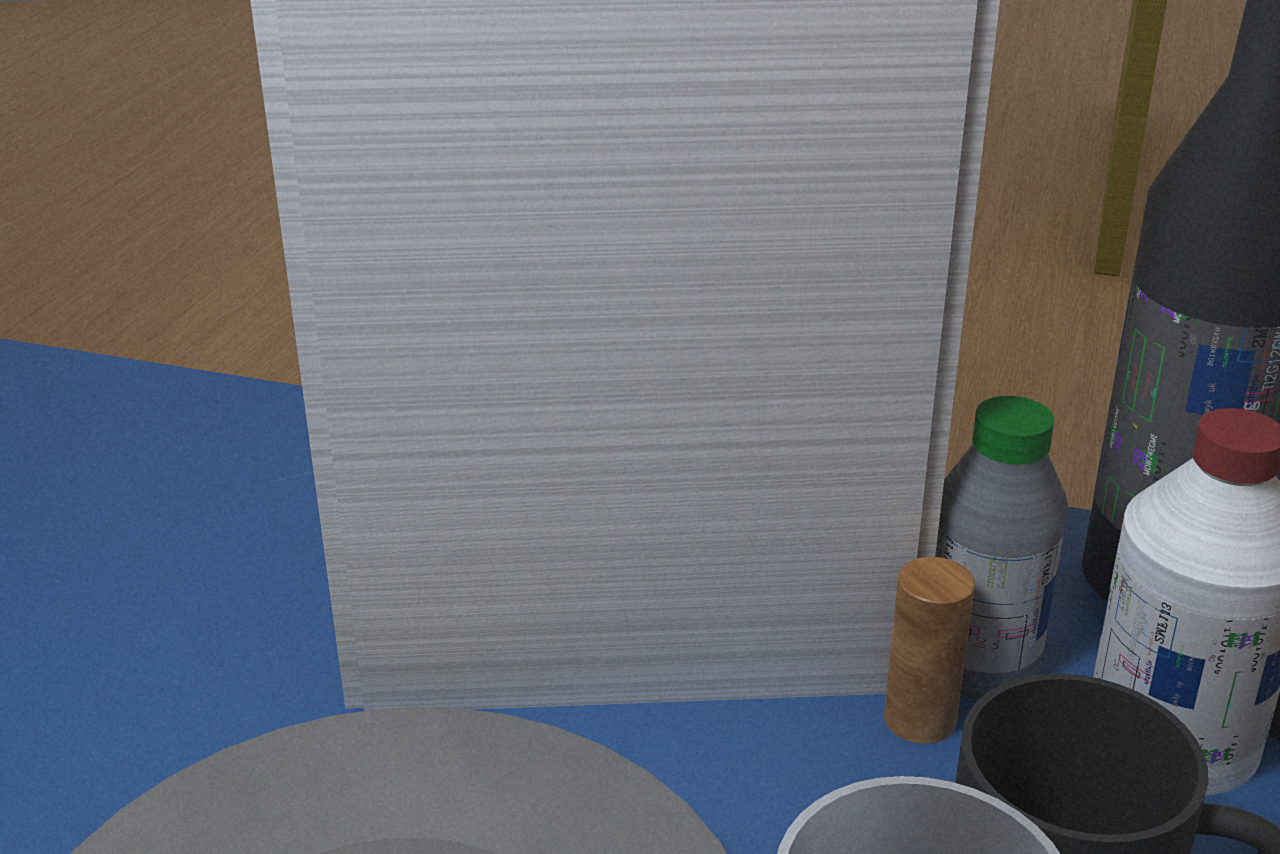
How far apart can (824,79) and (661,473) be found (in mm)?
162

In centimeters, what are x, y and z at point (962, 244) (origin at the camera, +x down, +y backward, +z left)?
(-6.4, -56.3, -11.4)

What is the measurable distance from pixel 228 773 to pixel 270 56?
0.882 feet

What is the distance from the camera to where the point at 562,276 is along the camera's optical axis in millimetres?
558

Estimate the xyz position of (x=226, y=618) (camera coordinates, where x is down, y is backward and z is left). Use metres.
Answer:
(0.086, -0.712, 0.185)

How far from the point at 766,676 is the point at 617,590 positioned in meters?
0.077

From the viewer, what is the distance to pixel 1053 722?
0.563 m

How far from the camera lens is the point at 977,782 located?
51.1cm

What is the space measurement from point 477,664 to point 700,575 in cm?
9.9

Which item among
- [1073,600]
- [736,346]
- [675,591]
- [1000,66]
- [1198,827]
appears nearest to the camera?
[1198,827]

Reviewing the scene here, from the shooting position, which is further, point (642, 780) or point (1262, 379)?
point (1262, 379)

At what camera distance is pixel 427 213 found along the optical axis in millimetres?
543

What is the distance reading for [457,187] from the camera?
53.8 cm

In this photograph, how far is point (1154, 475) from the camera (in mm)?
673

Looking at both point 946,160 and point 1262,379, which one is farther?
point 1262,379

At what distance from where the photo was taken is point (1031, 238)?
2465mm

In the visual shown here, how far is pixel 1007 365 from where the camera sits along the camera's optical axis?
212.9 centimetres
